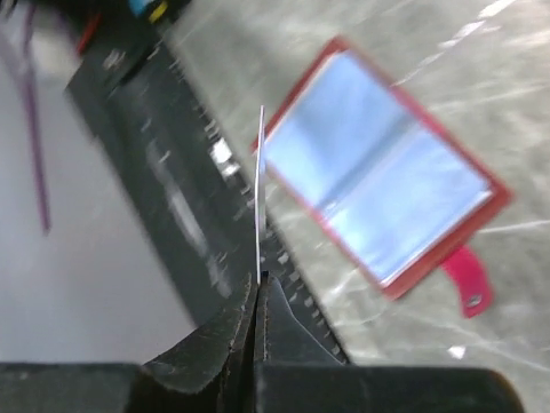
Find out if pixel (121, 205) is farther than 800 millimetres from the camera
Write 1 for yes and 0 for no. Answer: 0
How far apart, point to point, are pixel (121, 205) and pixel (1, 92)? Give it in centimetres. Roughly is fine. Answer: 22 centimetres
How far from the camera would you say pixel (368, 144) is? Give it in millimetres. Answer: 307 millimetres
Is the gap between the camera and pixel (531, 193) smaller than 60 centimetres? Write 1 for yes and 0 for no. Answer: 1
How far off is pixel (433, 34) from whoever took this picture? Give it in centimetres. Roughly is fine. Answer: 29 centimetres
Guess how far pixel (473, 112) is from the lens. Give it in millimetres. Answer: 279 millimetres
